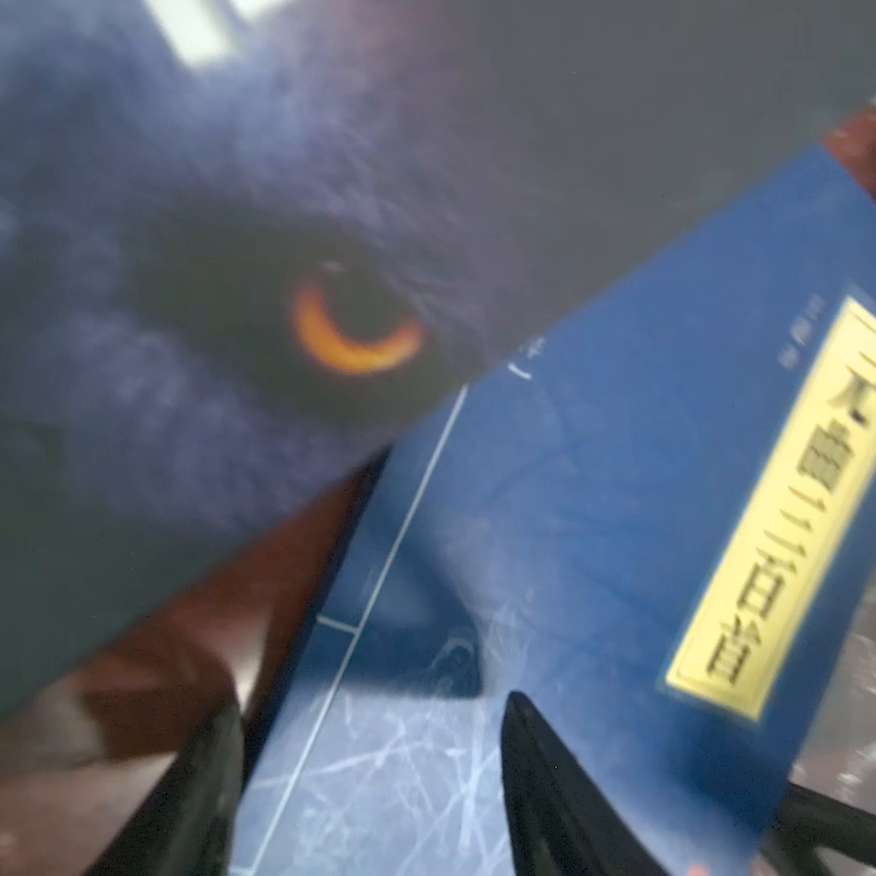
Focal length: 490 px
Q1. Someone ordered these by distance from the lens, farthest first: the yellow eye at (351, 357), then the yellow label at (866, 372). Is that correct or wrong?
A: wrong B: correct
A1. A

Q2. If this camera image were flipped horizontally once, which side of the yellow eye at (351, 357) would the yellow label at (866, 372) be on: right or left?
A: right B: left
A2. B

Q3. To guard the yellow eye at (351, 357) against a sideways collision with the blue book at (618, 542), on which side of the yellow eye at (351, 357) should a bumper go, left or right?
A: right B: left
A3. A

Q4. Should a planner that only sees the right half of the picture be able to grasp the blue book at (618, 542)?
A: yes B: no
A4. A

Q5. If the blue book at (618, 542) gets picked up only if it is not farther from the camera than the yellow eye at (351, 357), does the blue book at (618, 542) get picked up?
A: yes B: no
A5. B

